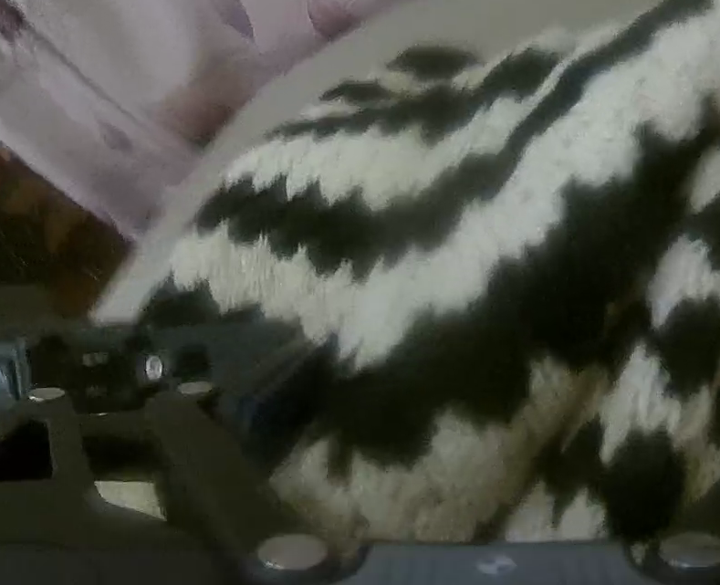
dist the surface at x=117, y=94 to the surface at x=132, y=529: 84.0 cm
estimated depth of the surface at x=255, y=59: 76.0 cm
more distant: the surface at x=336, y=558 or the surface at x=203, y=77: The surface at x=203, y=77
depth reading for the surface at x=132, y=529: 6.4 cm
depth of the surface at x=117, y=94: 80.6 cm
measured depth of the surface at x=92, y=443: 8.6 cm
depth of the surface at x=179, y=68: 77.8 cm
